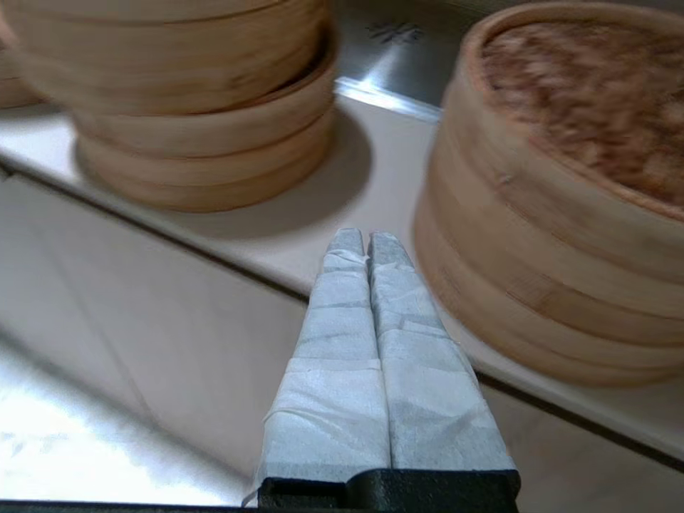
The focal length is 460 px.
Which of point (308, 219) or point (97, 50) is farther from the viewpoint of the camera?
point (308, 219)

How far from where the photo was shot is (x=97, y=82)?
299 mm

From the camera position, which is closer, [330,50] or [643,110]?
[643,110]

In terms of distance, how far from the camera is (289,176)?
41.0 cm

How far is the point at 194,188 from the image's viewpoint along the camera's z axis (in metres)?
0.37

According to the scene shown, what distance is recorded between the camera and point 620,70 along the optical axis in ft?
0.99

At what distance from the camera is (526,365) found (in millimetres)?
325

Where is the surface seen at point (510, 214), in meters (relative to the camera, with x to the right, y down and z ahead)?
(0.096, -0.024, 0.268)

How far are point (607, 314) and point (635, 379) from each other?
3.24 inches

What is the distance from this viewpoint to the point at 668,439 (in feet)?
1.04

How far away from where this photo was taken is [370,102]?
52.1 cm

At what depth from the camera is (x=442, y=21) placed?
2.089 ft

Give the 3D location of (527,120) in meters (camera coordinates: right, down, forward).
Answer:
(0.107, -0.079, 0.272)

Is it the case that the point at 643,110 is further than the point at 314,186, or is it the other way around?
the point at 314,186

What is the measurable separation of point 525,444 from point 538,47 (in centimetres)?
30.9

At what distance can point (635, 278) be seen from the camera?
251mm

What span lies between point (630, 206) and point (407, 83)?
1.238 feet

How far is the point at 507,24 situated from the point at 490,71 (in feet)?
0.24

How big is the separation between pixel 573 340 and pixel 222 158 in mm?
280

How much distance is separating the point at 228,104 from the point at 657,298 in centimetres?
29.6

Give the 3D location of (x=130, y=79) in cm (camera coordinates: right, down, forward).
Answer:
(-13.7, -11.5, 29.4)
